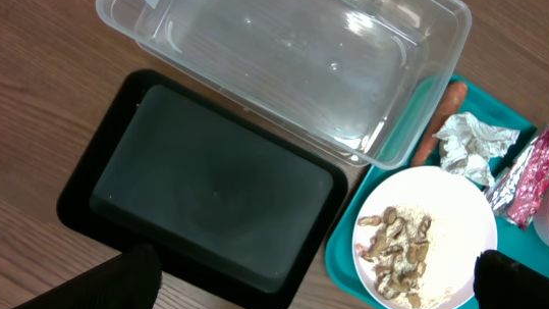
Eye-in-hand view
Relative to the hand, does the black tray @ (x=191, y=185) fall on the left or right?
left
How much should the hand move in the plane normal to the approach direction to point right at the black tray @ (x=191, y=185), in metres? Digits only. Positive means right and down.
(-0.148, 0.140)
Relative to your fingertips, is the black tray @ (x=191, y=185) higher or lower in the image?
higher
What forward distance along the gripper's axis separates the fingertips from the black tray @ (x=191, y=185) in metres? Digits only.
0.257
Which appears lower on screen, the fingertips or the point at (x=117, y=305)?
the point at (x=117, y=305)
